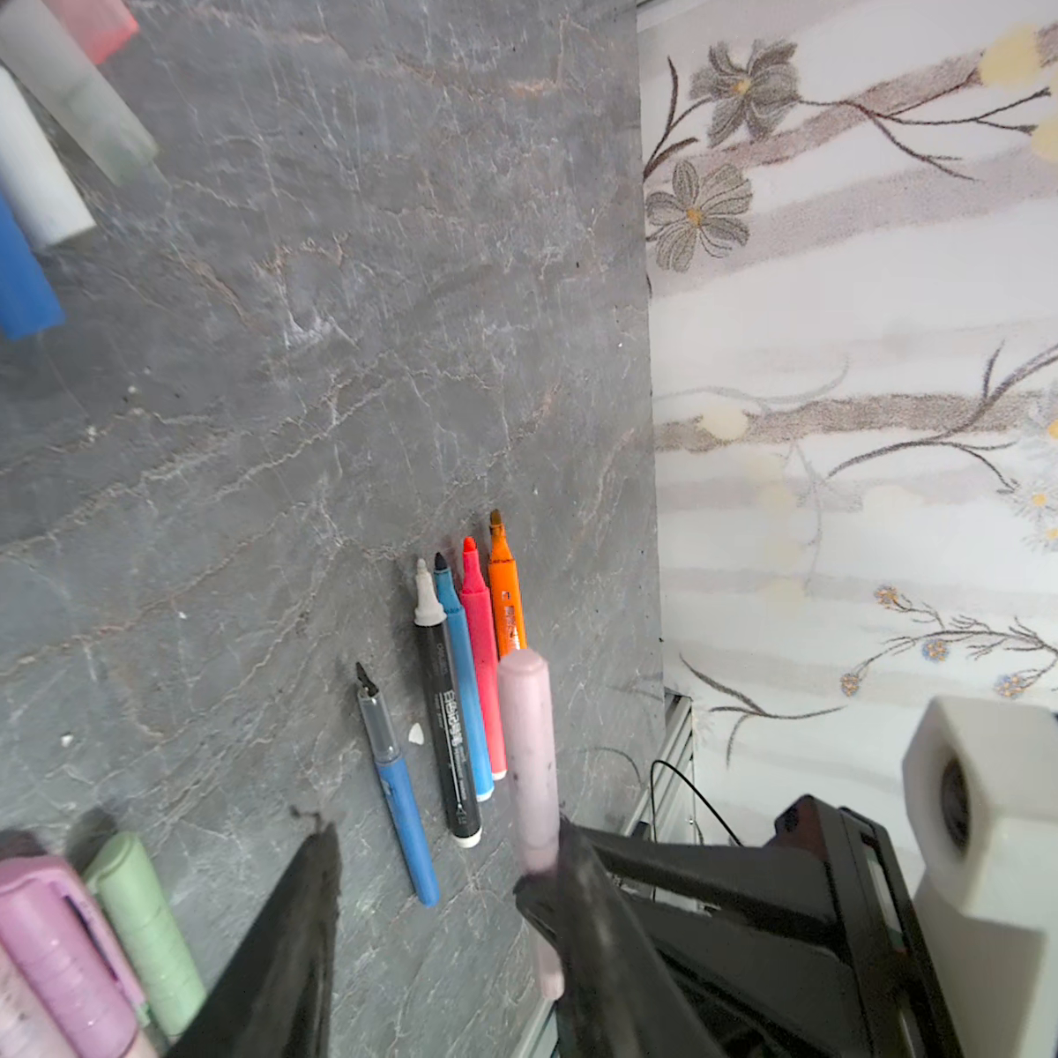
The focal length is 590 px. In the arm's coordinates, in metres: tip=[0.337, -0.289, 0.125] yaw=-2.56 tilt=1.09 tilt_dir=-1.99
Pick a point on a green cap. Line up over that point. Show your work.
Green cap: at (122, 879)
Spot straight below the gripper: (90, 740)
Gap right in the image ≈ 0.002 m
Gap up in the image ≈ -0.031 m
Image right, in the arm's axes = (cos(yaw), sin(yaw)) = (cos(-2.56), sin(-2.56)) = (-0.836, -0.549)
Image up, in the arm's axes = (-sin(yaw), cos(yaw)) = (0.549, -0.836)
Move = gap right * image right + gap up * image up = 0.002 * (-0.836, -0.549) + (-0.031) * (0.549, -0.836) = (-0.019, 0.025) m
New position = tip + move = (0.337, -0.289) + (-0.019, 0.025) = (0.318, -0.264) m
Distance to move = sqrt((-0.019)^2 + 0.025^2) = 0.031 m
Lined up before moving (within 0.02 m)? 0.031 >= 0.02, so no
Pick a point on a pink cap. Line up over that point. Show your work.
Pink cap: at (33, 897)
Spot straight below the gripper: (90, 740)
Gap right in the image ≈ -0.018 m
Gap up in the image ≈ -0.027 m
Image right, in the arm's axes = (cos(yaw), sin(yaw)) = (cos(-2.56), sin(-2.56)) = (-0.836, -0.549)
Image up, in the arm's axes = (-sin(yaw), cos(yaw)) = (0.549, -0.836)
Move = gap right * image right + gap up * image up = -0.018 * (-0.836, -0.549) + (-0.027) * (0.549, -0.836) = (0.000, 0.032) m
New position = tip + move = (0.337, -0.289) + (0.000, 0.032) = (0.337, -0.257) m
Distance to move = sqrt(0.000^2 + 0.032^2) = 0.032 m
Lined up before moving (within 0.02 m)? 0.032 >= 0.02, so no
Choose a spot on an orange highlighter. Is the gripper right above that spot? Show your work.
Orange highlighter: at (503, 570)
Spot straight below the gripper: (90, 740)
Gap right in the image ≈ 0.201 m
Gap up in the image ≈ 0.032 m
Image right, in the arm's axes = (cos(yaw), sin(yaw)) = (cos(-2.56), sin(-2.56)) = (-0.836, -0.549)
Image up, in the arm's axes = (-sin(yaw), cos(yaw)) = (0.549, -0.836)
Move = gap right * image right + gap up * image up = 0.201 * (-0.836, -0.549) + 0.032 * (0.549, -0.836) = (-0.150, -0.137) m
New position = tip + move = (0.337, -0.289) + (-0.150, -0.137) = (0.187, -0.426) m
Distance to move = sqrt((-0.150)^2 + (-0.137)^2) = 0.203 m
Lined up (within 0.02 m)? 0.203 >= 0.02, so no
